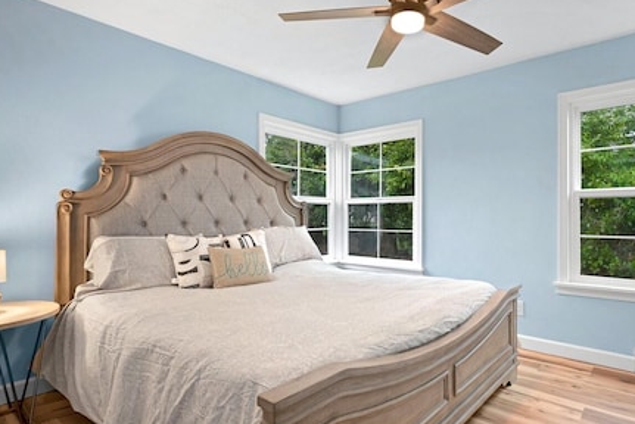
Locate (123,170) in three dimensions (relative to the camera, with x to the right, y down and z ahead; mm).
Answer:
(-1289, -283, 2824)

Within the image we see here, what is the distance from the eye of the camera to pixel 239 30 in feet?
9.27

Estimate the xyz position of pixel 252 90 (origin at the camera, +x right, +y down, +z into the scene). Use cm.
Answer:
(-57, -112, 373)

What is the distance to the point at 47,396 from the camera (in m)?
2.57

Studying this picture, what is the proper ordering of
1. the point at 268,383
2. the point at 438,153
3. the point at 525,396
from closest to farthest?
1. the point at 268,383
2. the point at 525,396
3. the point at 438,153

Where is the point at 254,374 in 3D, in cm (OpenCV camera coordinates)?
(-18, 49, 122)

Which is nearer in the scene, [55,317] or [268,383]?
[268,383]

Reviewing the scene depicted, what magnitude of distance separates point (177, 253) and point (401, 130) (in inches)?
97.9

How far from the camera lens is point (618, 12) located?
2.31m

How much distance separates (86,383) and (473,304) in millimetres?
2009

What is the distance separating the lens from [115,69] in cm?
291

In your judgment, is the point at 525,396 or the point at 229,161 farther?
the point at 229,161

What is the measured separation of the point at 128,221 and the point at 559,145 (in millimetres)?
3203

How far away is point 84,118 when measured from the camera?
278cm

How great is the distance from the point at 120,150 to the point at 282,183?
4.48ft

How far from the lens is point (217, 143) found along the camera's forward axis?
10.8ft

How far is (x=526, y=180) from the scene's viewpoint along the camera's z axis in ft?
10.2

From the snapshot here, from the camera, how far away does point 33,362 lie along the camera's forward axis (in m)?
2.48

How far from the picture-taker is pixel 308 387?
1.11 meters

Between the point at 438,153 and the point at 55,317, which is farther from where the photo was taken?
the point at 438,153

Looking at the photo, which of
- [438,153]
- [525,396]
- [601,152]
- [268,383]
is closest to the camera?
[268,383]

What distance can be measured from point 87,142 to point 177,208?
70 centimetres

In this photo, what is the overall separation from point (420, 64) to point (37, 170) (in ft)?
9.28
